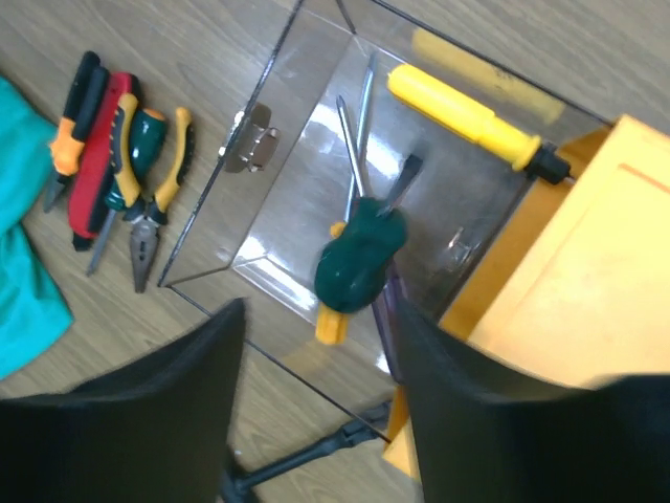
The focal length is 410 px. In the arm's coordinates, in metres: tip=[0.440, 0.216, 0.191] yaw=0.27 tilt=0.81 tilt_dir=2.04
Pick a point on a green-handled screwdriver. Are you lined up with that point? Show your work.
Green-handled screwdriver: pixel (150, 126)
Going straight down, the gripper lands at: (349, 284)
Error right in the image ≈ -0.171 m
Error up in the image ≈ 0.105 m
Image right, in the arm's axes = (cos(yaw), sin(yaw)) = (cos(0.27), sin(0.27)) = (0.964, 0.267)
Image up, in the arm's axes = (-sin(yaw), cos(yaw)) = (-0.267, 0.964)
Move = error right * image right + error up * image up = -0.171 * (0.964, 0.267) + 0.105 * (-0.267, 0.964) = (-0.193, 0.056) m
Target = tip + move = (0.440, 0.216) + (-0.193, 0.056) = (0.247, 0.272) m
Length of the move = sqrt((-0.193)^2 + 0.056^2) = 0.201 m
Lined up (within 0.02 m)? 0.201 >= 0.02, so no
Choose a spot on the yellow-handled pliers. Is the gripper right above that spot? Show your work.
Yellow-handled pliers: pixel (148, 217)
Going straight down, the gripper lands at: (349, 284)
Error right in the image ≈ -0.185 m
Error up in the image ≈ 0.036 m
Image right, in the arm's axes = (cos(yaw), sin(yaw)) = (cos(0.27), sin(0.27)) = (0.964, 0.267)
Image up, in the arm's axes = (-sin(yaw), cos(yaw)) = (-0.267, 0.964)
Move = error right * image right + error up * image up = -0.185 * (0.964, 0.267) + 0.036 * (-0.267, 0.964) = (-0.188, -0.015) m
Target = tip + move = (0.440, 0.216) + (-0.188, -0.015) = (0.252, 0.201) m
Length of the move = sqrt((-0.188)^2 + (-0.015)^2) = 0.189 m
Lined up (within 0.02 m)? 0.189 >= 0.02, so no
